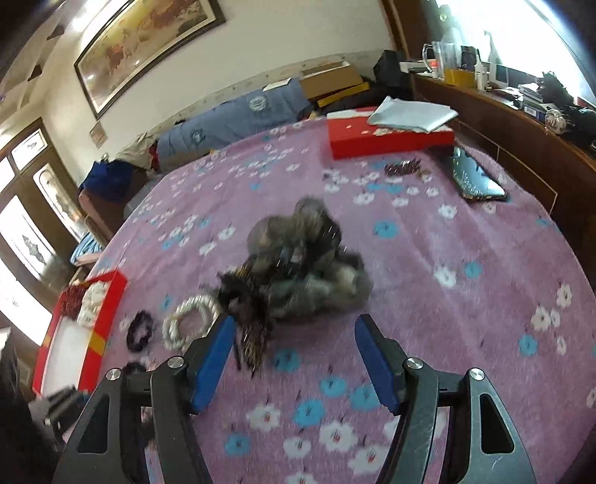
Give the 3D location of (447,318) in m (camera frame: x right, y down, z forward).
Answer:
(0.122, 0.049, 0.147)

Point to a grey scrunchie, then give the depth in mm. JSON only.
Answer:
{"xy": [308, 260], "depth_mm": 180}

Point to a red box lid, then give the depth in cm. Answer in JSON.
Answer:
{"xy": [387, 139], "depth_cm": 32.5}

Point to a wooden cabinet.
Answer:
(522,156)

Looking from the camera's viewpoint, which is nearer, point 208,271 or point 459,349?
point 459,349

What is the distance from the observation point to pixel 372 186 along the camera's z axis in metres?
0.288

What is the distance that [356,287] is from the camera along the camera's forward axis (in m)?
0.163

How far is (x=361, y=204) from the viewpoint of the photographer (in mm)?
270

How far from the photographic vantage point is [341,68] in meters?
0.899

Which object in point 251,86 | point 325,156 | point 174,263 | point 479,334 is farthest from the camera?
point 251,86

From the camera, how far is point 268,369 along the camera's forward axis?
0.166 meters

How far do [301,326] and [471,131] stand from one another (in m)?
0.691

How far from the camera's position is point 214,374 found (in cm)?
8.3

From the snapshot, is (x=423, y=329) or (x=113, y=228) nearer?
(x=423, y=329)

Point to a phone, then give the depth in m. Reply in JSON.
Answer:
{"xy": [475, 179], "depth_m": 0.231}

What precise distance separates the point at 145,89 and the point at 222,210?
7.517ft

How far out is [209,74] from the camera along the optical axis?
136.0 cm

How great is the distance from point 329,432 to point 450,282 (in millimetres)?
155

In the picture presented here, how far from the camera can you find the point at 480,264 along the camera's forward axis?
163 mm

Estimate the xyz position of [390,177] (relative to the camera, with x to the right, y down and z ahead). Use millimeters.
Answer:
(137, -113, 292)

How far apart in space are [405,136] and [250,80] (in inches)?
66.65
